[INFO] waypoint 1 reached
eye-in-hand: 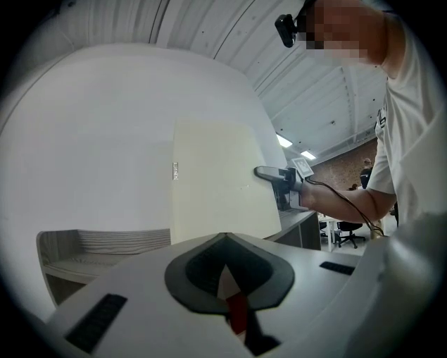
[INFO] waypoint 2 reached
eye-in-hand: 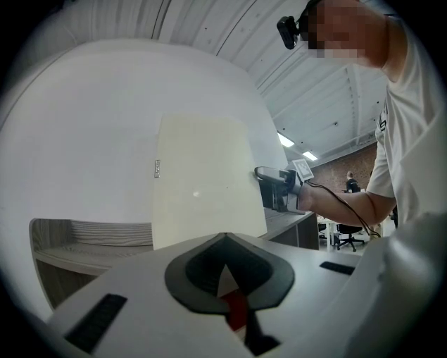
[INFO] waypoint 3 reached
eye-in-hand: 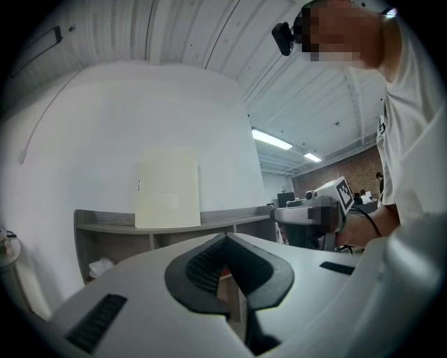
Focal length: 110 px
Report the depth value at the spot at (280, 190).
466.2 centimeters
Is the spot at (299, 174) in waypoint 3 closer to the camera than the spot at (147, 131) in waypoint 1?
no
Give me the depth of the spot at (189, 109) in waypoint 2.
37.8 centimeters
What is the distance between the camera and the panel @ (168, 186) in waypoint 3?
37.5 centimeters
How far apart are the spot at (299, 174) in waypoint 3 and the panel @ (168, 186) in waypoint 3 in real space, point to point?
622.5 centimeters
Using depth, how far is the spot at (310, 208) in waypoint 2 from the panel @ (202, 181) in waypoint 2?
31.4 centimeters
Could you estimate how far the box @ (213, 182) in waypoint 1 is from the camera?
19.4 centimeters
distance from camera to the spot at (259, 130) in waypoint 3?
159.0 centimeters
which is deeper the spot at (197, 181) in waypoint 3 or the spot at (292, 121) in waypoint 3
the spot at (292, 121) in waypoint 3
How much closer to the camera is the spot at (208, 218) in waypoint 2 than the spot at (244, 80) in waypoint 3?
94.8 centimeters
